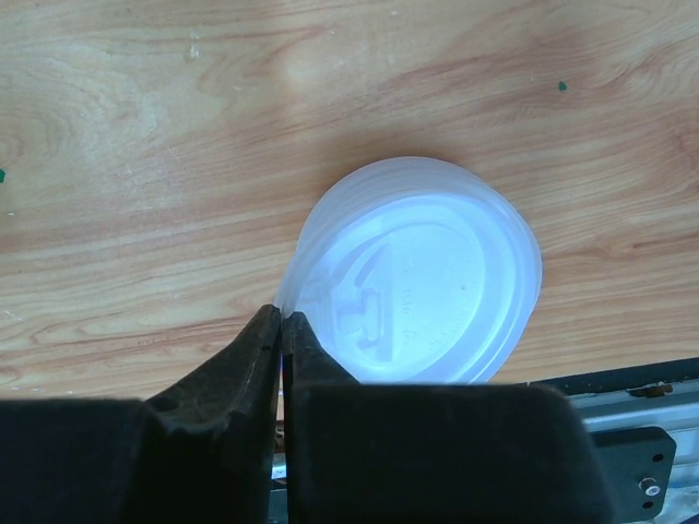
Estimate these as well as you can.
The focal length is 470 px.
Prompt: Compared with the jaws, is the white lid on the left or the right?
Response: Right.

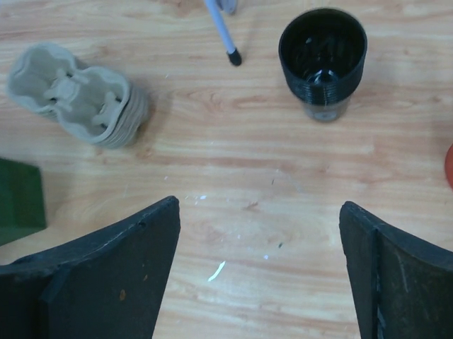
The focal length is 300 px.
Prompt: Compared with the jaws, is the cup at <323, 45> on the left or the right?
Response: Right.

